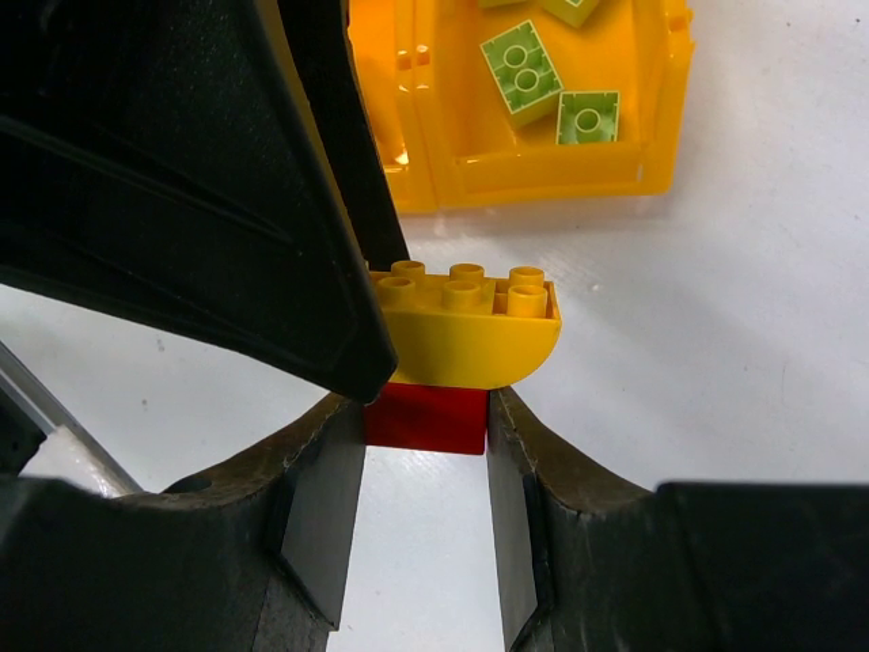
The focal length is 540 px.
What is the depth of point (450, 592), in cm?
29.7
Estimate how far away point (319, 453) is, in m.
0.096
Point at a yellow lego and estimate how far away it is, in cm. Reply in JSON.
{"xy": [469, 329], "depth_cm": 12.1}
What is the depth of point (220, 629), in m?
0.063
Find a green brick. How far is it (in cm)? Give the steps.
Position in the image: (520, 64)
Edge pixels: (504, 33), (542, 116)
Size in pixels = √((542 - 504)² + (116 - 33)²) = 91 px
True size ≈ 5.2 cm
Depth = focal length × true size / size in pixels = 540 × 5.2 / 91 = 30.9 cm
